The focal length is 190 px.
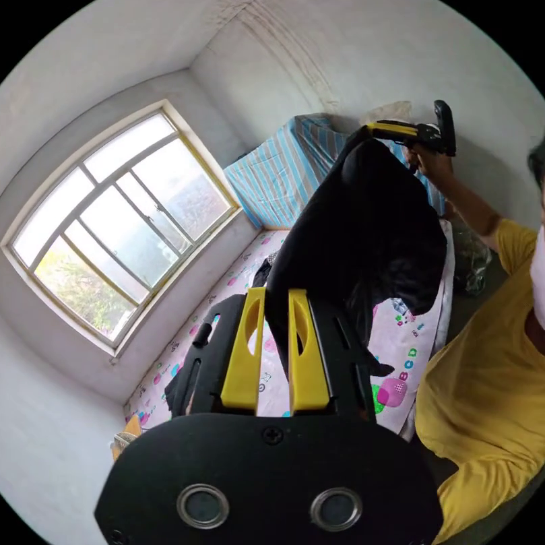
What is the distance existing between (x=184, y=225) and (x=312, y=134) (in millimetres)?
1809

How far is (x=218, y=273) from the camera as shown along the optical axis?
2.435m

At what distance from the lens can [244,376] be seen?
6.6 centimetres

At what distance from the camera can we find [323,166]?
4.613 ft

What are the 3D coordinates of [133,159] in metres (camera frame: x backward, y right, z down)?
(-1.608, -1.566, -1.346)

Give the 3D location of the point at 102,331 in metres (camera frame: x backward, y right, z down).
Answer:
(-1.674, -2.100, 0.662)

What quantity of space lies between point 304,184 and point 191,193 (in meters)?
1.471

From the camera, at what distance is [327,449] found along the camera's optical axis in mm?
38

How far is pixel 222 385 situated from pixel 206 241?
2.454 m

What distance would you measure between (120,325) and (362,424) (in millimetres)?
2695

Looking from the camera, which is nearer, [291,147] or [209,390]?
[209,390]

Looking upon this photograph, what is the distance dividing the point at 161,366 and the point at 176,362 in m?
0.330

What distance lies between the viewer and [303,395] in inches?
2.34

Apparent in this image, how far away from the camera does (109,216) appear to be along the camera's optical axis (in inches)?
63.78

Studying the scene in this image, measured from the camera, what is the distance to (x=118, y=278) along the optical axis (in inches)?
70.84

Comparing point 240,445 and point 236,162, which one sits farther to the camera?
point 236,162

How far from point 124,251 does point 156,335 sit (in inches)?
42.48

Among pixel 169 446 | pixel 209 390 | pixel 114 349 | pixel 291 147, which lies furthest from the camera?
pixel 114 349

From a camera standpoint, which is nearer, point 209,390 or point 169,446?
point 169,446

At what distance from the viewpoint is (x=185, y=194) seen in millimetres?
2172

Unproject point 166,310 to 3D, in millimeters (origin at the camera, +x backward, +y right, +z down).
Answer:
(-2034, -1272, 431)

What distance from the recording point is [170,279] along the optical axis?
6.865 feet

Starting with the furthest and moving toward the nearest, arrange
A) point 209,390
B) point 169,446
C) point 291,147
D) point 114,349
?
point 114,349, point 291,147, point 209,390, point 169,446
